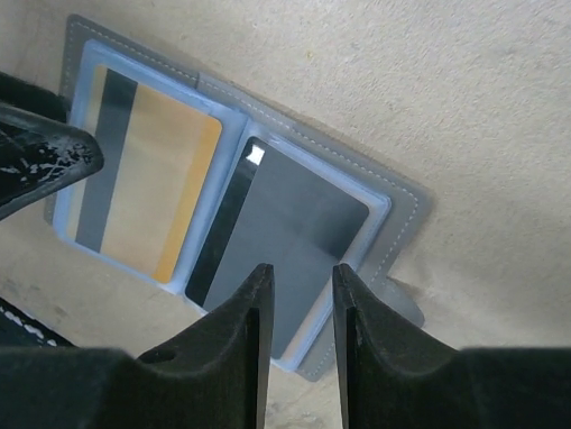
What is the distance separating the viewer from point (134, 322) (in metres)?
0.241

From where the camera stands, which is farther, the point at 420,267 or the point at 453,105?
the point at 420,267

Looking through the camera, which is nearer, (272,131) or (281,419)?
(272,131)

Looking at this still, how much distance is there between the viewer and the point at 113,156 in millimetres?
186

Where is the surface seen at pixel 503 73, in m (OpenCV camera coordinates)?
(0.071, -0.046, 0.142)

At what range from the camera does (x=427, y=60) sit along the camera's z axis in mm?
148

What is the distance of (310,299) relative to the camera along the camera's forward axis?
7.21 inches

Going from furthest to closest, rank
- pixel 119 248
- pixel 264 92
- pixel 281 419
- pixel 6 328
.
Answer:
pixel 6 328 > pixel 281 419 > pixel 119 248 > pixel 264 92

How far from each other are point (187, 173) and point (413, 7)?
10.4 centimetres

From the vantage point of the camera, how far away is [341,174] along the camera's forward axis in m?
0.164

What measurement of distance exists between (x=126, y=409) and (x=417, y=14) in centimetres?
14.7

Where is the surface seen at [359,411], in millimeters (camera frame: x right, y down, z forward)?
(13, 34, 75)

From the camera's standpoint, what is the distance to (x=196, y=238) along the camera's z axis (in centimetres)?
19.3

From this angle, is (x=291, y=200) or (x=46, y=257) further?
(x=46, y=257)

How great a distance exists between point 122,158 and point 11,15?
0.280 feet

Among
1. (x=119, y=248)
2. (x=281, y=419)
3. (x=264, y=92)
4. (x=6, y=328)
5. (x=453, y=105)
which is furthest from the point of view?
(x=6, y=328)

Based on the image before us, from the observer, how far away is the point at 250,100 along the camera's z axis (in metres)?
0.173

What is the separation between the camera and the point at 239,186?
178 mm

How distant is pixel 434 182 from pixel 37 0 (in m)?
0.182

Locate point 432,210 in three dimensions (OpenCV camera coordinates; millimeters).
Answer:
(56, -1, 165)

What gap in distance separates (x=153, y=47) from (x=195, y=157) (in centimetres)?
4.8

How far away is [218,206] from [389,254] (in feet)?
0.237

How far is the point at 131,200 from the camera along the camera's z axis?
0.631 ft
